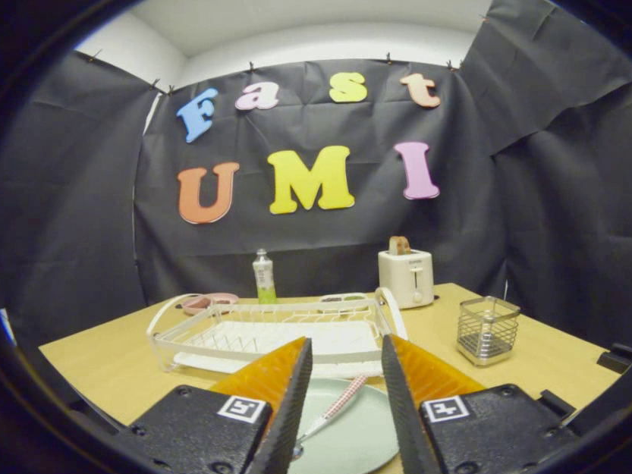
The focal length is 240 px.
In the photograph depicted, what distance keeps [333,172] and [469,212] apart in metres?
0.62

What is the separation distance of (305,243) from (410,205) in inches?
18.04

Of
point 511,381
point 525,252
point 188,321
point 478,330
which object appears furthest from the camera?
point 525,252

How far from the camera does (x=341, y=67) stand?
0.99 meters

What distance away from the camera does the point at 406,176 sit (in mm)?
941

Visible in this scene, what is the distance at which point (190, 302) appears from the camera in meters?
0.73

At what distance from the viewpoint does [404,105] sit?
960 millimetres

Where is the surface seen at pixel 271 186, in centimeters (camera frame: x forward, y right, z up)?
(97.4, -18.7, 23.7)

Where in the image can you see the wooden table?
(108,365)

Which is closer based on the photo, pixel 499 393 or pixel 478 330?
pixel 499 393

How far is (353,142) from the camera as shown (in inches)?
38.15

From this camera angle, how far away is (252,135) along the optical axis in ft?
3.23

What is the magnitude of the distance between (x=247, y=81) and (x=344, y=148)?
2.360 ft

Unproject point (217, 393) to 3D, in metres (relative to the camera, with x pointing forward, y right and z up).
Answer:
(0.069, -0.041, -0.067)

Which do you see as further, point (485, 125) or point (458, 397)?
point (485, 125)

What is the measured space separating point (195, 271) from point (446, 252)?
1.07 meters

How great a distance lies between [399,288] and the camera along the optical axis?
0.60 m

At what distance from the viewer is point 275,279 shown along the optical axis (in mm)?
952
